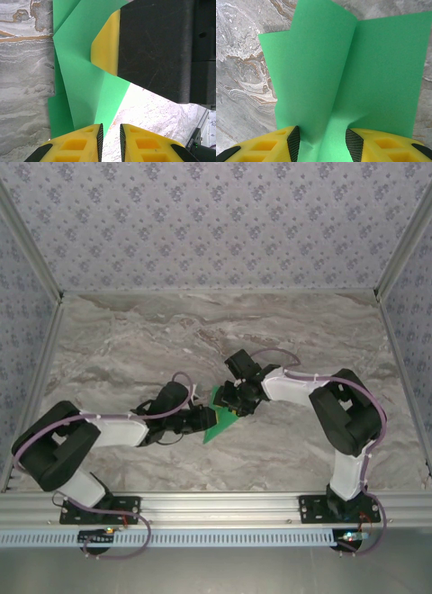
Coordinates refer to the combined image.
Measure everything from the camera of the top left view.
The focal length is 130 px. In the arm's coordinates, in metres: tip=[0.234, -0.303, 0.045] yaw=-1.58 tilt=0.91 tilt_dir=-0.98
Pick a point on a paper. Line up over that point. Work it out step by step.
Paper: pixel (84, 77)
Where the gripper would land: (90, 124)
Offset right in the picture ≈ -0.008 m
Offset up in the picture ≈ 0.037 m
Picture right, in the arm's axes = (cos(yaw), sin(yaw)) = (cos(-1.58), sin(-1.58)) = (-0.009, -1.000)
Picture up, in the arm's axes = (-sin(yaw), cos(yaw)) = (1.000, -0.009)
Move = offset right · picture right + offset up · picture up = -0.008 · (-0.009, -1.000) + 0.037 · (1.000, -0.009) = (0.037, 0.008) m
Goal = tip + move = (0.234, -0.303) + (0.037, 0.008) = (0.271, -0.295) m
Length of the move = √(0.037² + 0.008²) = 0.038 m
Lined up to begin with (within 0.02 m)? 0.038 ≥ 0.02, so no
